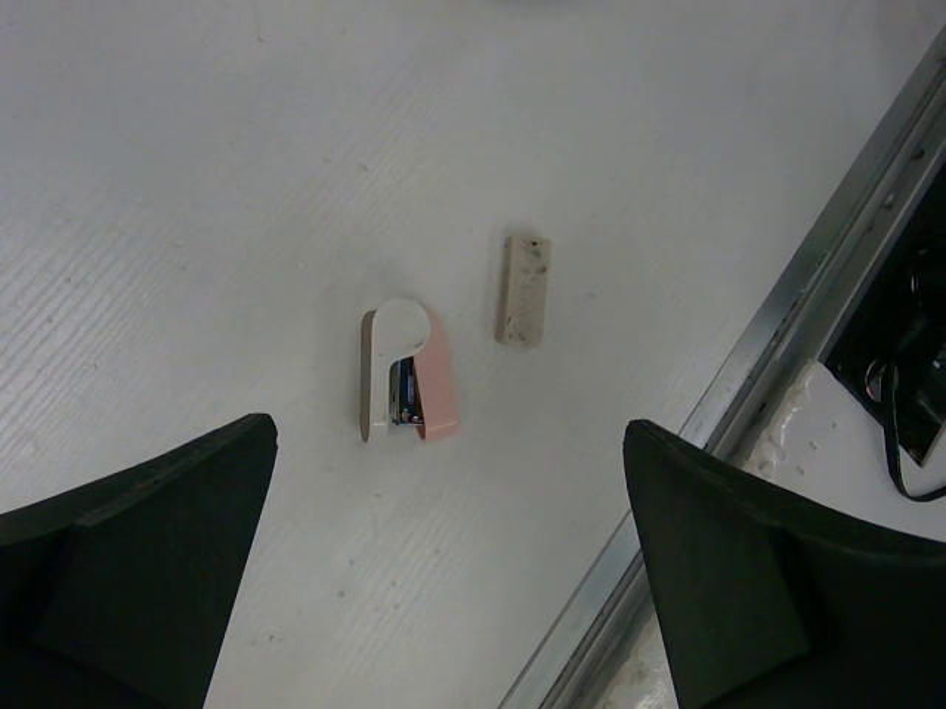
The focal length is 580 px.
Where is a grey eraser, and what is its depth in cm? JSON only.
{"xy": [521, 325], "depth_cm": 27.9}
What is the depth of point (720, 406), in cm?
33.8
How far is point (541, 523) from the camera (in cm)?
30.0
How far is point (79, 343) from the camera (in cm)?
23.1
